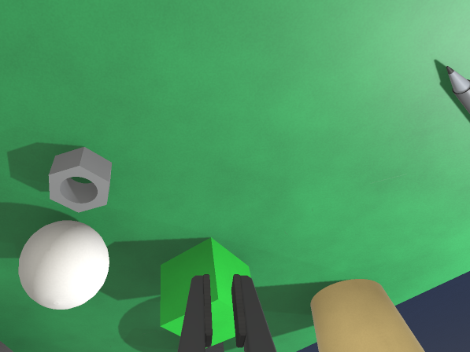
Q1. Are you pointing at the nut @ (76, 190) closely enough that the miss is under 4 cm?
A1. no

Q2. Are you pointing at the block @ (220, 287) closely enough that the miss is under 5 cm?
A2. no

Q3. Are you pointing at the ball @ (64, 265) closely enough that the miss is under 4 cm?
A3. no

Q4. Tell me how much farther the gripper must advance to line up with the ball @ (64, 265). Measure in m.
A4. ~0.033 m

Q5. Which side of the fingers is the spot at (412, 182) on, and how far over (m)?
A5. 0.106 m to the right

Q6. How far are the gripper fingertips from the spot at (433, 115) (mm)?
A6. ~126 mm

